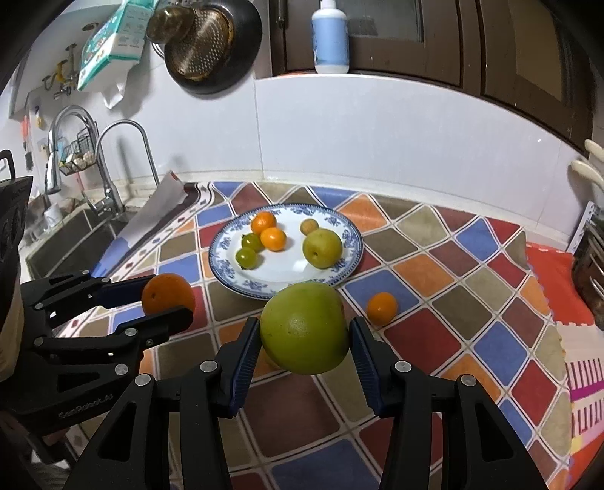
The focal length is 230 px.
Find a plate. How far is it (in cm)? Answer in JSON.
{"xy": [226, 274], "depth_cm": 28.0}
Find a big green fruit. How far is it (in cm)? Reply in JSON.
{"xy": [304, 328], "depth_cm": 9.7}
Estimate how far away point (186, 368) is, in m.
0.192
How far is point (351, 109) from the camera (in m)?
0.314
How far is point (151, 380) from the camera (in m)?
0.062
